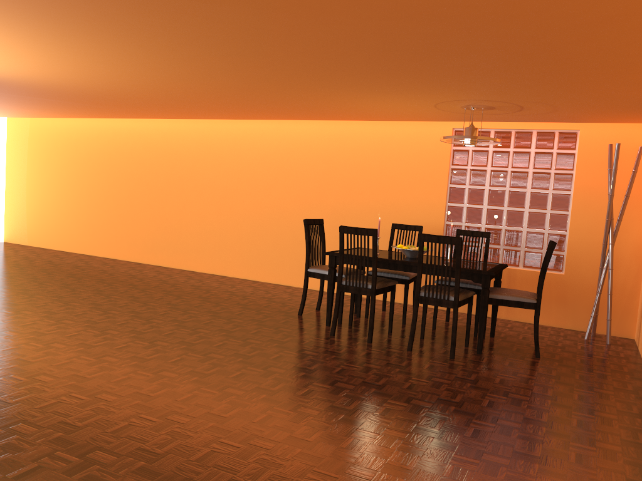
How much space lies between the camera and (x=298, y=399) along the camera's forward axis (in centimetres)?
272

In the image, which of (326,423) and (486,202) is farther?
(486,202)

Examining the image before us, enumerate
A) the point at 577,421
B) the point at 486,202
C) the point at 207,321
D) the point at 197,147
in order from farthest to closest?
1. the point at 197,147
2. the point at 486,202
3. the point at 207,321
4. the point at 577,421

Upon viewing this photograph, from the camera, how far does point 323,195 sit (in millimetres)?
5797

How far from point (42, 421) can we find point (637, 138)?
4649 mm

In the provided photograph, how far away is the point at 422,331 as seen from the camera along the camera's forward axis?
411cm

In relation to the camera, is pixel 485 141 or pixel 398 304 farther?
pixel 398 304

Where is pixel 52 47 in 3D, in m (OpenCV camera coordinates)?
(-1.50, -1.08, 3.11)

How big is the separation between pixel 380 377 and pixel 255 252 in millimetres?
3289

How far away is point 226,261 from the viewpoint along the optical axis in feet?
20.9

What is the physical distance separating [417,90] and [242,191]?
3084mm

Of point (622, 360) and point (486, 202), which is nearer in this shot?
point (622, 360)

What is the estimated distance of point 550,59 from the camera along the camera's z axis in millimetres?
2611

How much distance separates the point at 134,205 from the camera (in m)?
6.92

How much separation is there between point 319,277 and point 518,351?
5.24 ft

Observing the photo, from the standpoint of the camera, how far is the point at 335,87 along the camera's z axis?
3646 millimetres

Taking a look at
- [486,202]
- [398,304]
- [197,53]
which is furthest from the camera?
[398,304]

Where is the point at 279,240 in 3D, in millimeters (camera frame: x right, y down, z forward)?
(-454, 3, 6049)

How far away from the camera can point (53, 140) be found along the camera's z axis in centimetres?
749

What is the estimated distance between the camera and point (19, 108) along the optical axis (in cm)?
609

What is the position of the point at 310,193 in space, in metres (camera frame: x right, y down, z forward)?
(-0.11, -0.49, 5.86)

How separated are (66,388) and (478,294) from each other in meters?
2.93

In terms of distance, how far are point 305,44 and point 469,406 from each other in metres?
1.96
